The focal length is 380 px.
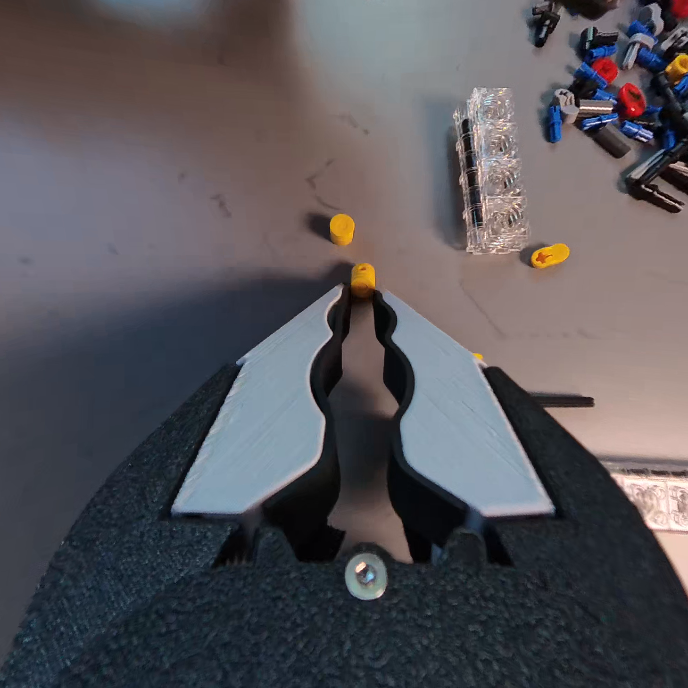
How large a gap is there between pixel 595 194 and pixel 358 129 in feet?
0.368

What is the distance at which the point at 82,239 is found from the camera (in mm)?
154

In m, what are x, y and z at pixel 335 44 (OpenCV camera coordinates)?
(-0.003, -0.138, 0.171)

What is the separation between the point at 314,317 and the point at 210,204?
0.080 m

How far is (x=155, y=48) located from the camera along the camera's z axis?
0.547ft

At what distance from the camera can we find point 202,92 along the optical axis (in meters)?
0.165

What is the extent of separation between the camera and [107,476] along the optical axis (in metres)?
0.142

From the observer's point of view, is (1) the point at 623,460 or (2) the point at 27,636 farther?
(1) the point at 623,460

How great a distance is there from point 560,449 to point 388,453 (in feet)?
0.264

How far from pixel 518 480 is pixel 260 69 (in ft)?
0.625

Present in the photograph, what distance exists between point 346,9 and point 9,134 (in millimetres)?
154

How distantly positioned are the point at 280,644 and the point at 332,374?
67 millimetres

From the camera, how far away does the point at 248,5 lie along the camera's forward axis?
17.2cm

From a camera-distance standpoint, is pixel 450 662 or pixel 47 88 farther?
pixel 47 88

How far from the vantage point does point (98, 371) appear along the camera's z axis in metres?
0.147

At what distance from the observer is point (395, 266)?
0.157 metres

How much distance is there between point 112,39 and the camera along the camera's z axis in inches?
6.56

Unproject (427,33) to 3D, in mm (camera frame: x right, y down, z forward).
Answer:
(41, -148, 174)

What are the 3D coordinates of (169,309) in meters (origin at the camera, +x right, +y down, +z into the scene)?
(-0.066, -0.014, 0.151)

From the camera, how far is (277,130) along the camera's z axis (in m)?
0.164
